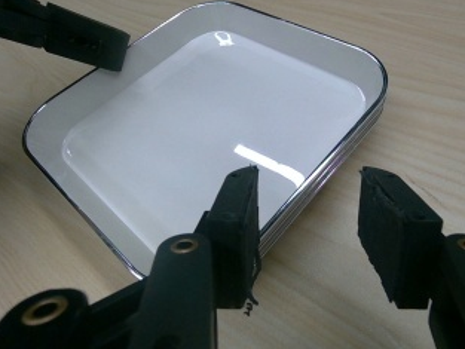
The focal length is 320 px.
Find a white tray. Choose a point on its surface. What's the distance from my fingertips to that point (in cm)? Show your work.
Where the fingertips would meet: at (307, 195), depth ≈ 11.2 cm
White tray: at (239, 91), depth ≈ 20.5 cm
Forward = object depth - fingertip depth = 20.5 - 11.2 = 9.3 cm
Right of the fingertips ≈ -3.5 cm
Down from the fingertips ≈ -5.9 cm
Distance = √(forward² + right² + down²) = √(9.3² + (-3.5)² + (-5.9)²) = 11.6 cm
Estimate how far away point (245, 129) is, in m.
0.19
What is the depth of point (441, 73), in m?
0.20
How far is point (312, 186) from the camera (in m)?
0.13
